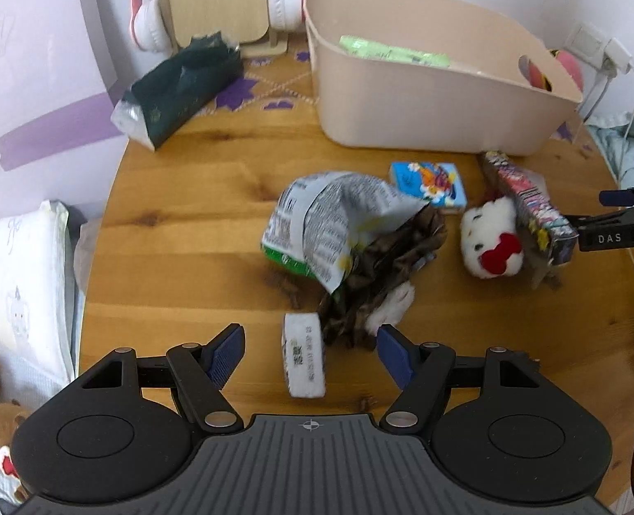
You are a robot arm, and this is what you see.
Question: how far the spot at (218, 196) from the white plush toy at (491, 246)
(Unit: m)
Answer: approx. 0.238 m

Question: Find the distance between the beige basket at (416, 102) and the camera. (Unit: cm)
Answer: approx. 21.8 cm

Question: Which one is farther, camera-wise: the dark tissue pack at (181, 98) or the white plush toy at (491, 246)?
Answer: the dark tissue pack

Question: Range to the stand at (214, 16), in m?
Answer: approx. 0.293 m

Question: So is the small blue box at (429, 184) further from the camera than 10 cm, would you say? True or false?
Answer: true

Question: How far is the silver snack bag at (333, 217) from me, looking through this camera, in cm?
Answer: approx. 17.7 cm

